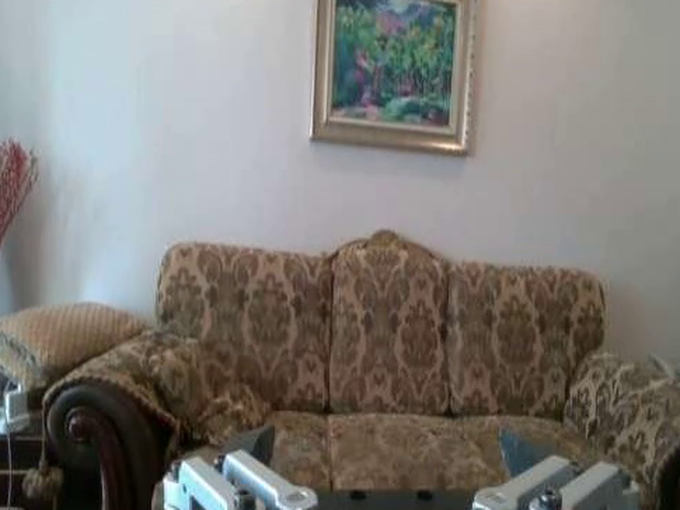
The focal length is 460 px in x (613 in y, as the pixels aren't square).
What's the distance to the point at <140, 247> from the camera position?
2.23 m
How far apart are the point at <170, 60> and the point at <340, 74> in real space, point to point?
0.81 m
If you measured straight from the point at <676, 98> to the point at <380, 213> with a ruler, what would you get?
1.67 m
